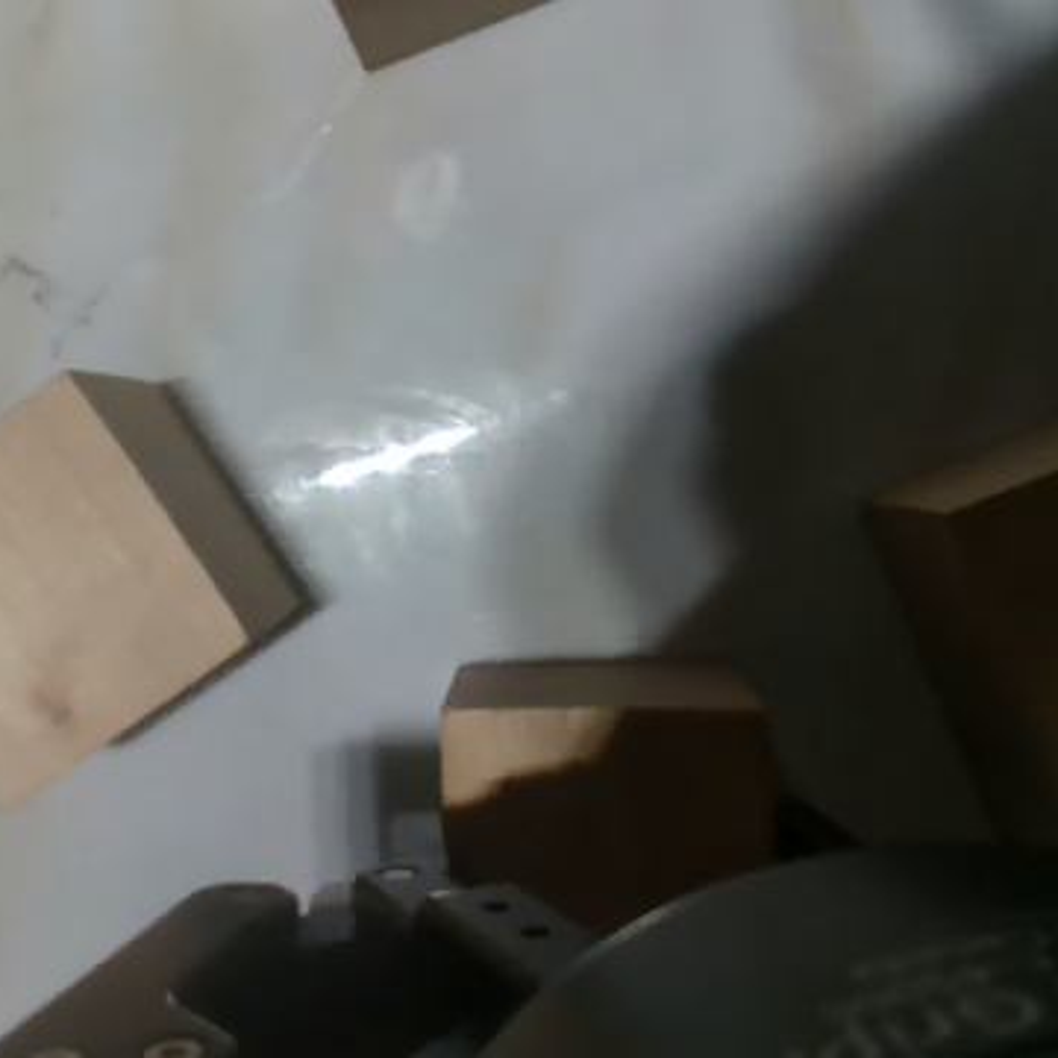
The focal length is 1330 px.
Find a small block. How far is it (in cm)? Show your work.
Location: (606, 780)
Edge pixels: (442, 796), (780, 796)
Size in the image = 780 - 442 = 338 px
Physical size: about 4.6 cm
Distance from the camera = focal length * physical size / size in the image = 1330 * 4.6 / 338 = 18.1 cm
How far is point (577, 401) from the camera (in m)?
0.240
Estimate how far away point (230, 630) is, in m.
0.199
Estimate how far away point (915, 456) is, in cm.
23.4
